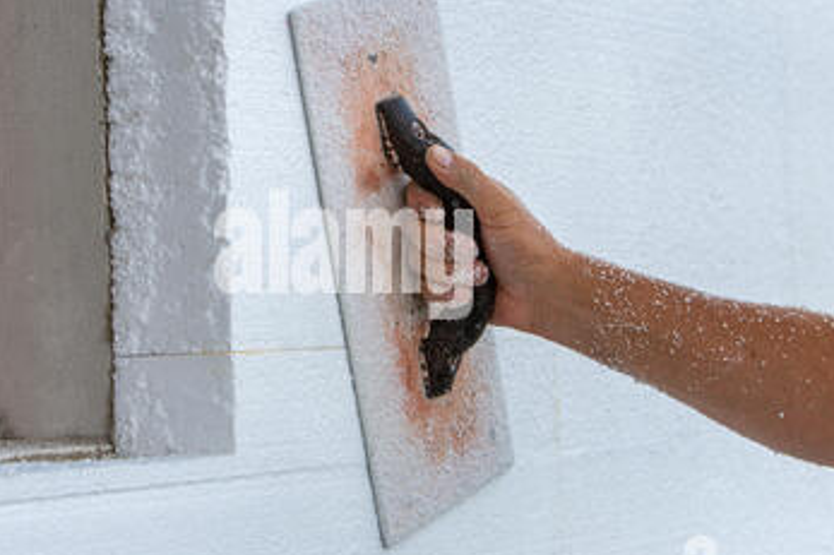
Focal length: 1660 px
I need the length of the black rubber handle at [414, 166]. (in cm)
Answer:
18.2
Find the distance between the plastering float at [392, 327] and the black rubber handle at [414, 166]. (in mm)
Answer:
100
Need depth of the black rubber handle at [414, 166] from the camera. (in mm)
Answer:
1007
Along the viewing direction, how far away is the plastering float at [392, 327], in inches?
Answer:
40.3
